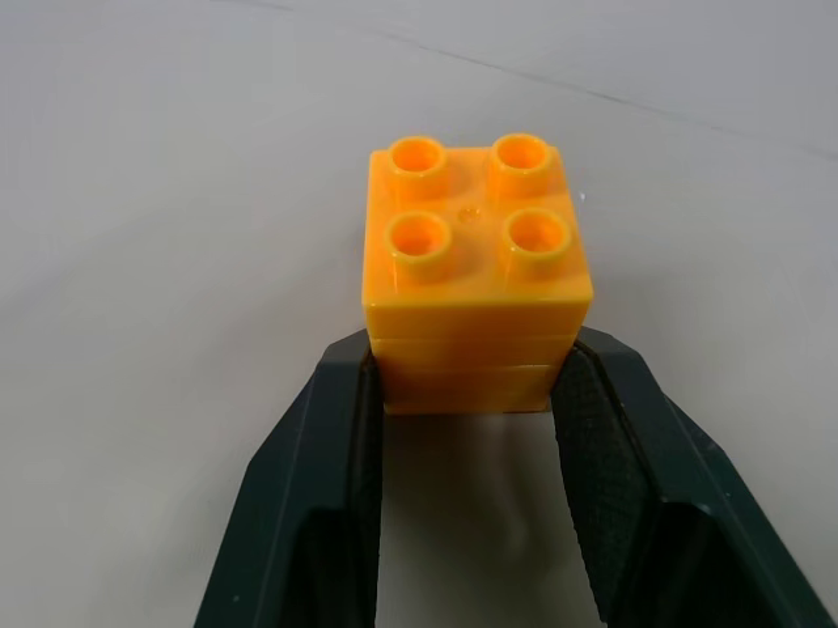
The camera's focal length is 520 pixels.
Prompt: How big is the orange cube @ (474, 274) along its longest side?
Response: about 1.8 inches

Prompt: Tell me how far into the scene the orange cube @ (474, 274) sits, measured from the camera.
Response: about 2.9 inches

Prompt: What gripper opening do I need for the orange cube @ (474, 274)?
Response: about 1.2 inches

